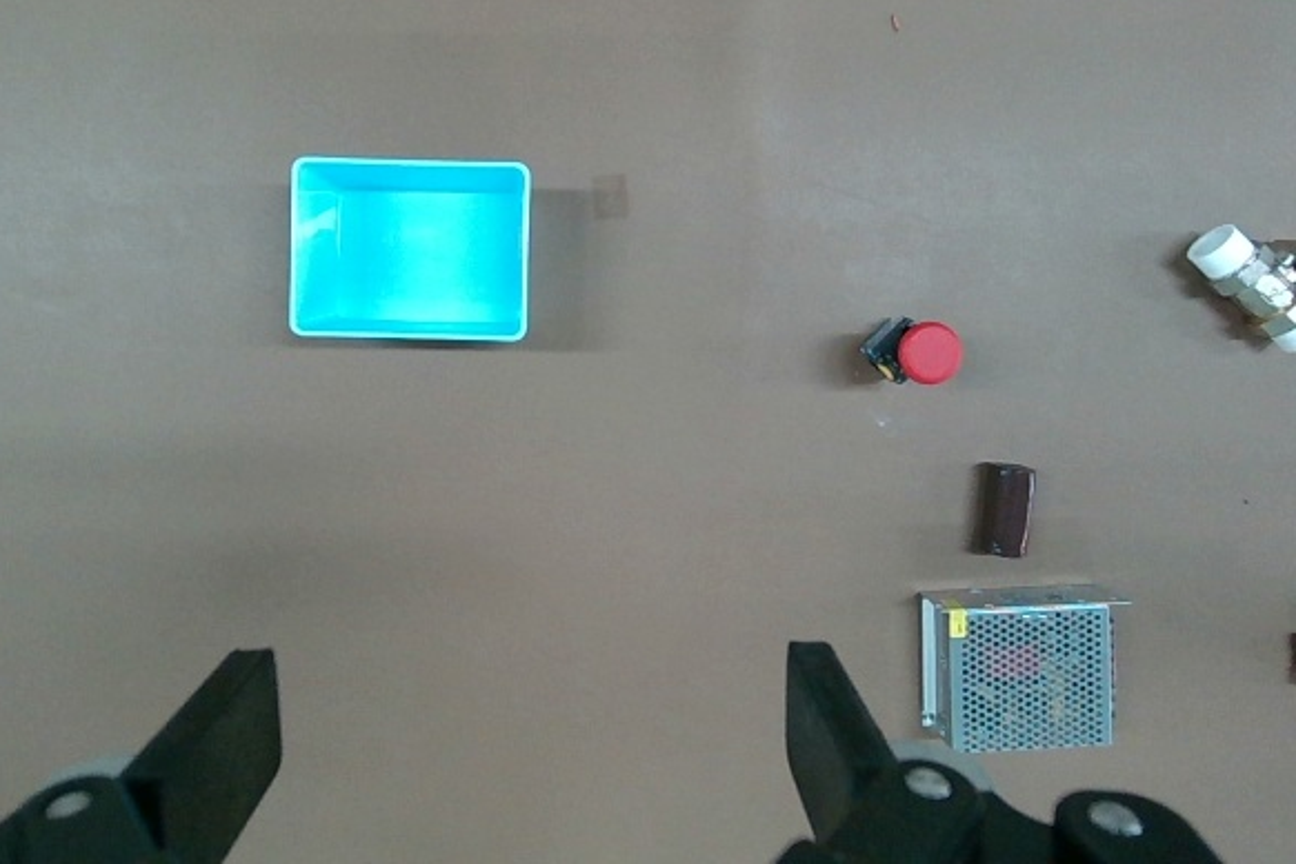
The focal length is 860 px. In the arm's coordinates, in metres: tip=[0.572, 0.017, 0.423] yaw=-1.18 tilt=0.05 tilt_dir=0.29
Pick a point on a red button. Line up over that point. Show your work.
Red button: at (932, 352)
Where the gripper would land: (575, 404)
Gap right in the picture ~ 0.218 m
Gap up in the picture ~ 0.037 m
Picture right, in the arm's axes = (cos(yaw), sin(yaw)) = (cos(-1.18), sin(-1.18)) = (0.381, -0.925)
Picture up, in the arm's axes = (-sin(yaw), cos(yaw)) = (0.925, 0.381)
Move = gap right * picture right + gap up * picture up = 0.218 * (0.381, -0.925) + 0.037 * (0.925, 0.381) = (0.117, -0.188) m
Goal = tip + move = (0.572, 0.017) + (0.117, -0.188) = (0.689, -0.171) m
Distance to move = sqrt(0.117**2 + (-0.188)**2) = 0.221 m
Lined up before moving (within 0.02 m)? 0.221 >= 0.02, so no
